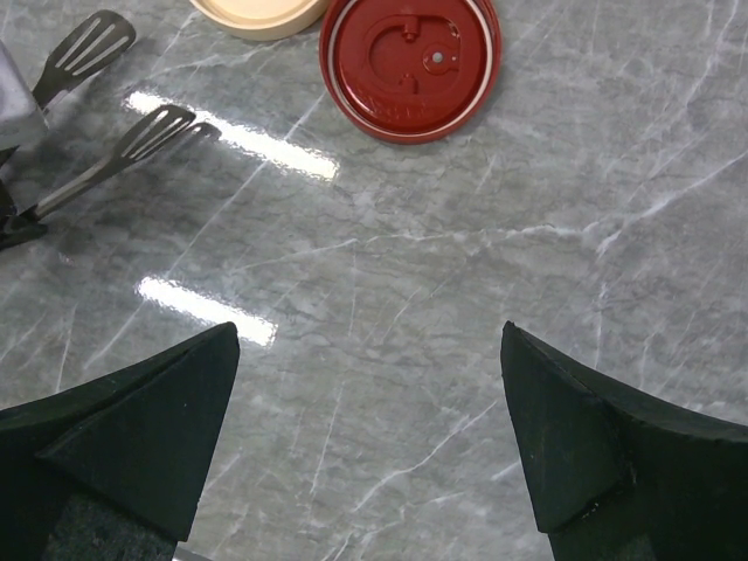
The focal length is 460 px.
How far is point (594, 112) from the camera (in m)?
0.31
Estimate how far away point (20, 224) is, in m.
0.30
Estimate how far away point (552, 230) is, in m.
0.32
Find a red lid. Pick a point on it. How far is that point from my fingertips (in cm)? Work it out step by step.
Where the fingertips would meet: pixel (366, 335), depth ≈ 14.9 cm
Red lid: pixel (409, 64), depth ≈ 30.8 cm
Forward = object depth − fingertip depth = 30.8 − 14.9 = 15.9 cm
Right of the fingertips ≈ 2.3 cm
Down from the fingertips ≈ -16.2 cm
Distance = √(forward² + right² + down²) = √(15.9² + 2.3² + (-16.2)²) = 22.8 cm
